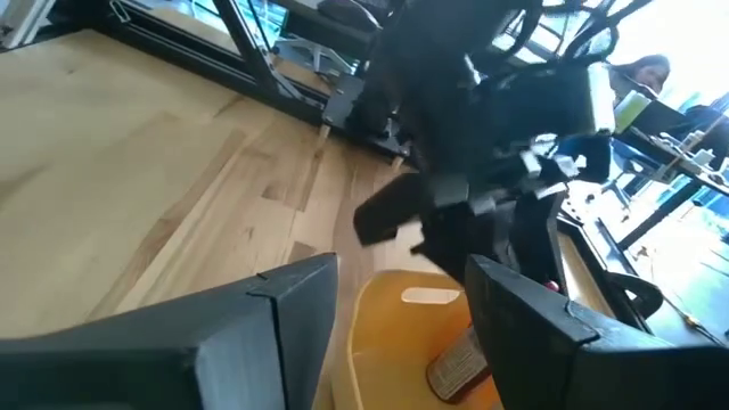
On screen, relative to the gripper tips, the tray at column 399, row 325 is lower.
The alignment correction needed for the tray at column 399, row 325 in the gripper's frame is 0.4 in right and 4.6 in down.
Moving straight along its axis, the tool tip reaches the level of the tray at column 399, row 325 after 4.7 in.
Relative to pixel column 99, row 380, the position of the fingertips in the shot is higher.
